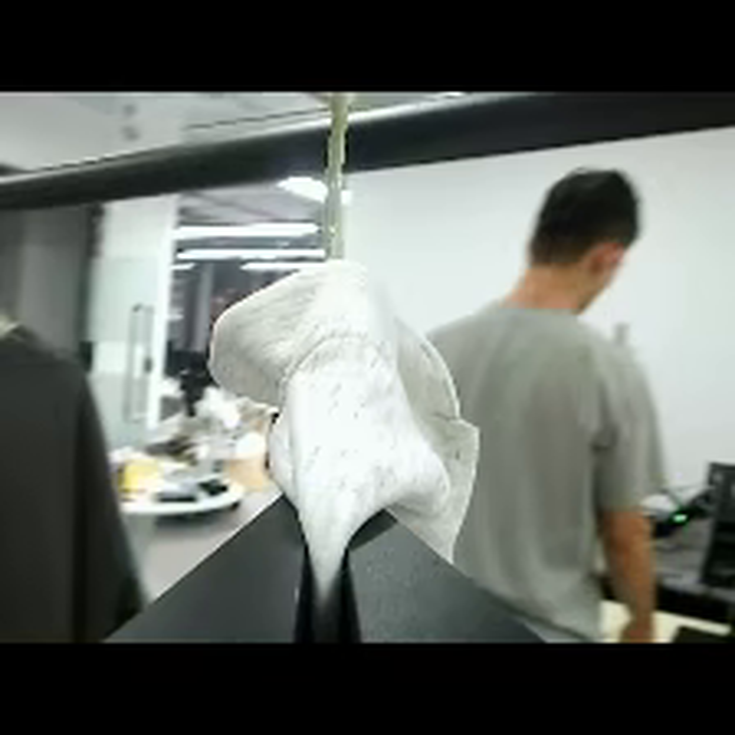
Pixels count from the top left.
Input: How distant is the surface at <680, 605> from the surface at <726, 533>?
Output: 0.18 m.
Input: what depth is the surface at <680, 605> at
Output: 1.55 m.
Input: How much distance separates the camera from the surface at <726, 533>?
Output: 1.58 m.
